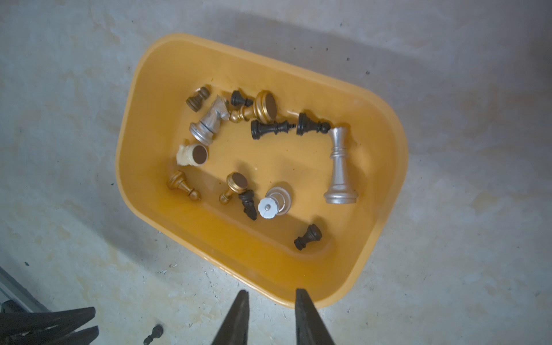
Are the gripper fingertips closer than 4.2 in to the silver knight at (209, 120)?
No

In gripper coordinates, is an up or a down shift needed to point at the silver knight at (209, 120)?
Up

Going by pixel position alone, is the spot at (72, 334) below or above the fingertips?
Below

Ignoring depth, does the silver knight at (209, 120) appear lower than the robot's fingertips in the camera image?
No

